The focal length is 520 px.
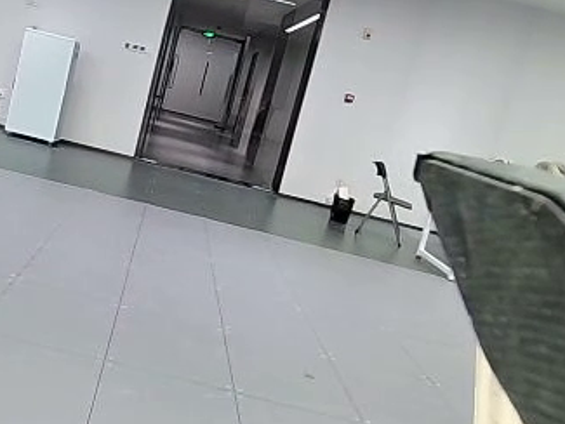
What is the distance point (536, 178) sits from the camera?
0.078m

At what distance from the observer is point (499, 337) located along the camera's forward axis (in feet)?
0.281

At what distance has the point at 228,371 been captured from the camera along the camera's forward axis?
2.208 meters

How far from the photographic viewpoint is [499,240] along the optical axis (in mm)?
81

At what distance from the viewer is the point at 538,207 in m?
0.072

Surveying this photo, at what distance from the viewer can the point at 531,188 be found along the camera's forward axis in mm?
75

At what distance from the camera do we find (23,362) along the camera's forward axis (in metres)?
1.813

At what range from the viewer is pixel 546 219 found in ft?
0.234

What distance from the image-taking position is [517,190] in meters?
0.076
